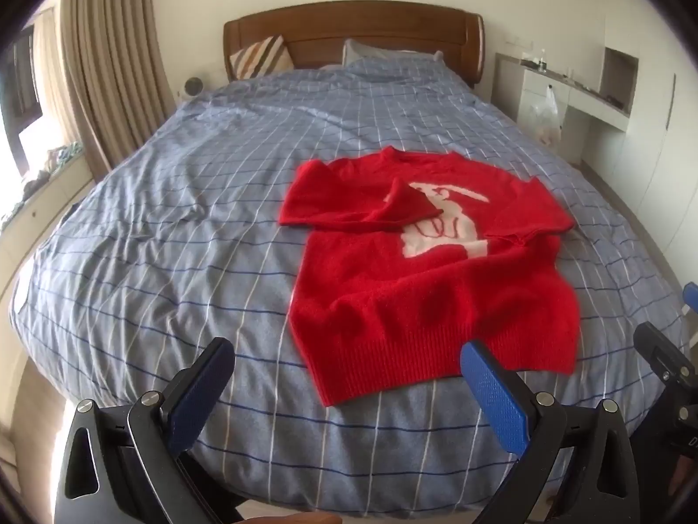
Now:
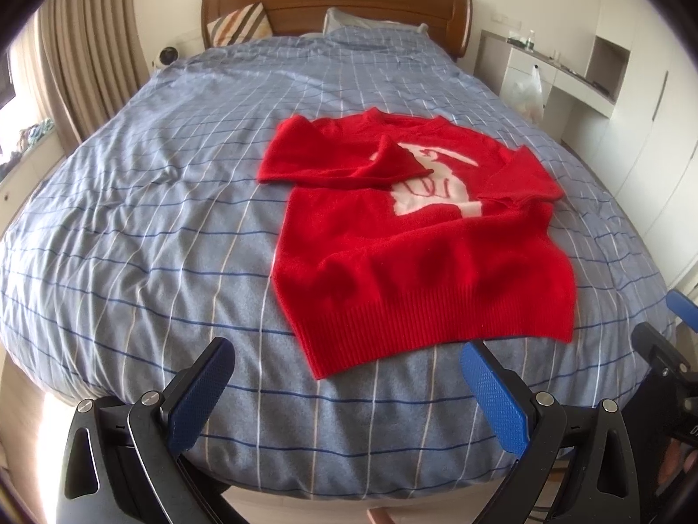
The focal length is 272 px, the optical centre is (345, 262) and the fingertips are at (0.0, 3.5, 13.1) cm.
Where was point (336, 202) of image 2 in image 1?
[349, 246]
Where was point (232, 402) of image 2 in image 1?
[250, 423]
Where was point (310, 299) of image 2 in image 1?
[322, 336]
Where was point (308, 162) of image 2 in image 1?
[325, 206]
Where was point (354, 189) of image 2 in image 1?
[367, 233]
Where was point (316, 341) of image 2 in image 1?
[326, 374]
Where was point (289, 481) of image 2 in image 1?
[297, 495]
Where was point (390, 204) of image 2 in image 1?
[400, 247]
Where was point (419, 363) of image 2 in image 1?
[419, 394]
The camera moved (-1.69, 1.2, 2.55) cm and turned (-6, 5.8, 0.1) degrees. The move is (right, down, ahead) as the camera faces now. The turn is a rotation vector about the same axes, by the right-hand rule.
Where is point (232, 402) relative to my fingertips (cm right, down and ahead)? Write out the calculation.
Match in image 1: (250, 423)
Lens distortion: too large to triangulate
Depth by eye ≈ 18.9 cm
Right of the camera ≈ -9.4 cm
Down from the camera ≈ 11.6 cm
Offset = (right, down, depth) - fingertips = (-9.4, 11.6, 18.9) - (0.0, 3.5, 13.1) = (-9.4, 8.1, 5.8) cm
Between the fingers? no
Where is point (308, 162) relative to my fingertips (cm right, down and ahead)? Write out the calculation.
Match in image 1: (325, 206)
Lens distortion: too large to triangulate
Depth by eye ≈ 32.5 cm
Right of the camera ≈ -4.6 cm
Down from the camera ≈ -12.6 cm
Offset = (right, down, depth) - fingertips = (-4.6, -12.6, 32.5) - (0.0, 3.5, 13.1) = (-4.6, -16.1, 19.4) cm
Between the fingers? no
